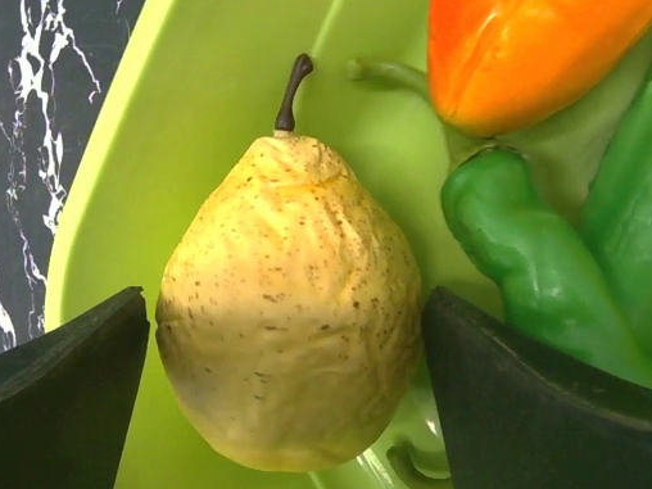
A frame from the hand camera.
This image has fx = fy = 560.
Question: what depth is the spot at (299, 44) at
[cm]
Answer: 13.8

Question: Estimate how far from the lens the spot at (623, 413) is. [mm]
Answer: 72

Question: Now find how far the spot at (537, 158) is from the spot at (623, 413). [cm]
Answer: 8.6

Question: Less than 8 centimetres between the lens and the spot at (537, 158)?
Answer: Nope.

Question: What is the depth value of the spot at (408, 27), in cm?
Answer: 14.9

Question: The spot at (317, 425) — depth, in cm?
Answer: 12.4

